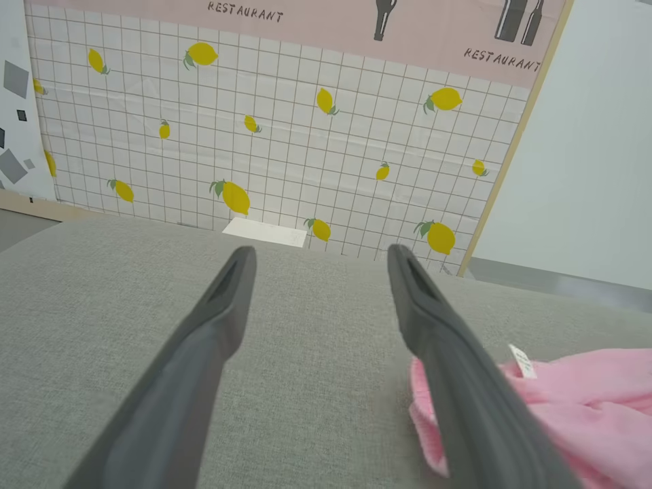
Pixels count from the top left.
| depth order the point at 470,25 vs the plain pale panel at pixel 642,149 - farther | the plain pale panel at pixel 642,149 |
| the lemon-and-grid board at pixel 282,135 / the plain pale panel at pixel 642,149 distance | 38.7 in |
| the lemon-and-grid board at pixel 282,135/the point at 384,299 farther from lens | the lemon-and-grid board at pixel 282,135 |
| nearer of the point at 14,118 and the point at 601,344 | the point at 601,344 |
| the point at 177,203 rearward offset from the point at 7,348 | 28.4 in |
| the point at 311,130 depth value | 32.3 in |
| direct distance the point at 384,299–the point at 470,25 | 26.8 in |
